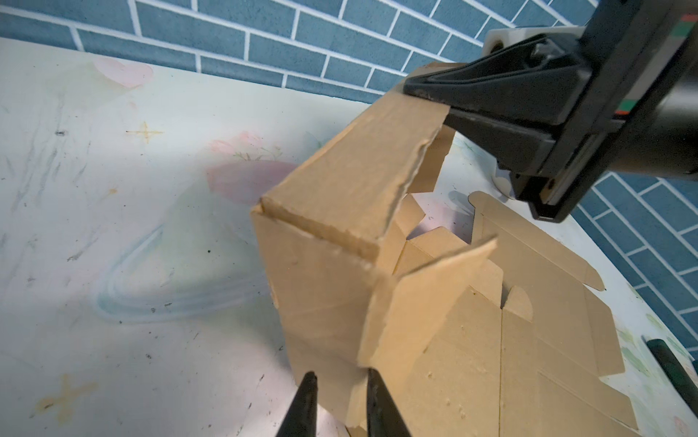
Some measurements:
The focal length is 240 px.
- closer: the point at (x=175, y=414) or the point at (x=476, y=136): the point at (x=476, y=136)
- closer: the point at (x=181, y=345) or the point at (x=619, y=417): the point at (x=181, y=345)
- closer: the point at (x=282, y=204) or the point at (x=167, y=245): the point at (x=282, y=204)
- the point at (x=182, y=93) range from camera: 302 millimetres
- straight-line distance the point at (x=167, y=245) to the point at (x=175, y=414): 119 millimetres
